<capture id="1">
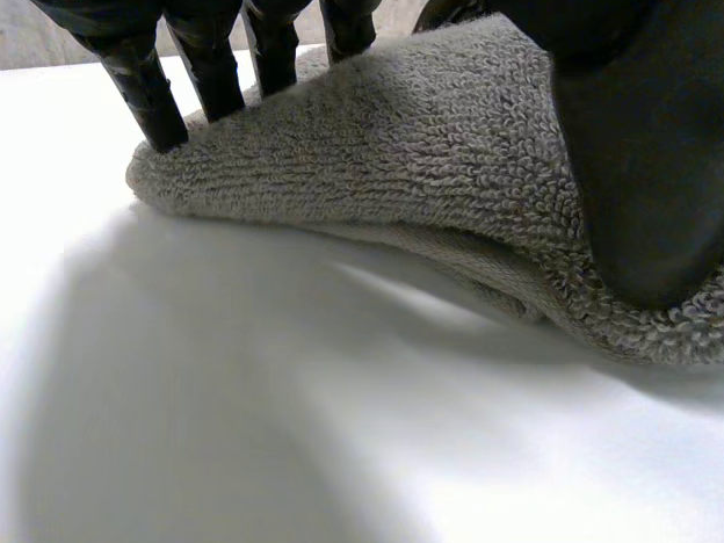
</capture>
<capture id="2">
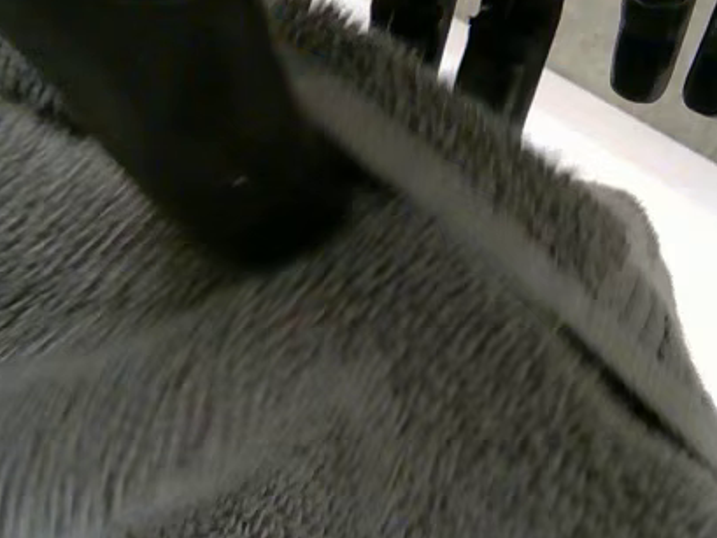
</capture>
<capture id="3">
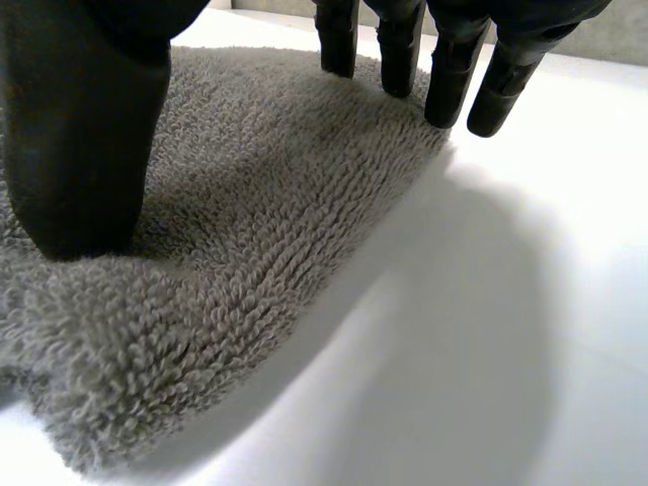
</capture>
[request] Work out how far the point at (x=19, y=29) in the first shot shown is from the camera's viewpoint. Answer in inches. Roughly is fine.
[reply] 20
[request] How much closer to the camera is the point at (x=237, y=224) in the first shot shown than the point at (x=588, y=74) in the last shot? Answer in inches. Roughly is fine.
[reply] 6
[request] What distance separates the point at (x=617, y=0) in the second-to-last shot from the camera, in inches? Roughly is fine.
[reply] 26
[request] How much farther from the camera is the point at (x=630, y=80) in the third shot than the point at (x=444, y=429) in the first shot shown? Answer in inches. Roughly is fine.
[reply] 9
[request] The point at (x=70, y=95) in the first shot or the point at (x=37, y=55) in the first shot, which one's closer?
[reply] point at (x=70, y=95) in the first shot
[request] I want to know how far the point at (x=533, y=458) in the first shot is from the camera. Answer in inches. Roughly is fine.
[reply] 8
